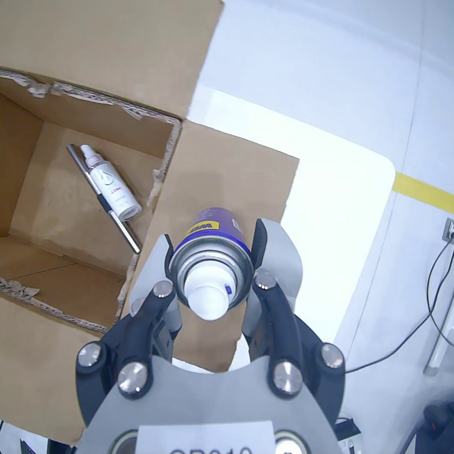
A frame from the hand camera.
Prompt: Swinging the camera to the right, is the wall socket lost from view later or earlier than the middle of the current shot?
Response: later

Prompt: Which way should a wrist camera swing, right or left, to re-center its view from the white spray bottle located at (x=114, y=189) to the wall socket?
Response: right

